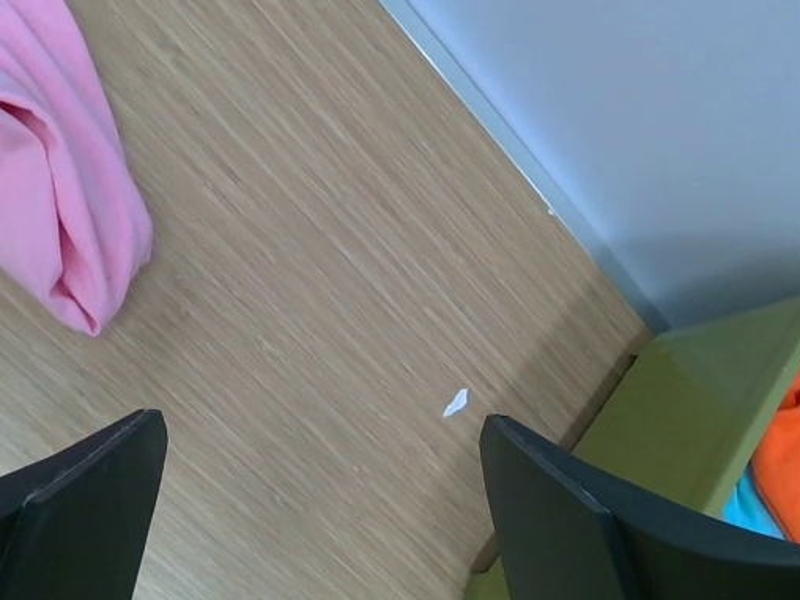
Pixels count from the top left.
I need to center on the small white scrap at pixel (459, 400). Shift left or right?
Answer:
right
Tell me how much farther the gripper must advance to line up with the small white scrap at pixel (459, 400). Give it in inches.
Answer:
7
